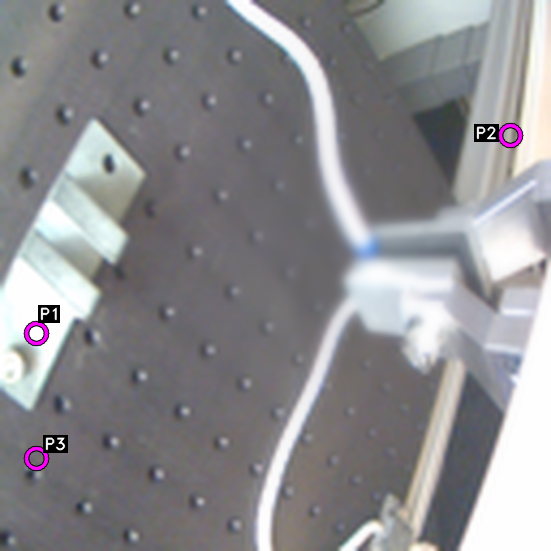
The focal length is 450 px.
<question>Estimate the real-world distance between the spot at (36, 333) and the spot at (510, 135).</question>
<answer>The 3D distance between the spot at (36, 333) and the spot at (510, 135) comes to 48.4 cm.</answer>
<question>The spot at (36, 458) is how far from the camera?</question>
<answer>The spot at (36, 458) lies at roughly 16.2 cm from the camera.</answer>
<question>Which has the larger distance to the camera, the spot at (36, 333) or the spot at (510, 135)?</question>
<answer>Comparing how far the spot at (36, 333) and the spot at (510, 135) are from the camera, the farther is the spot at (510, 135).</answer>
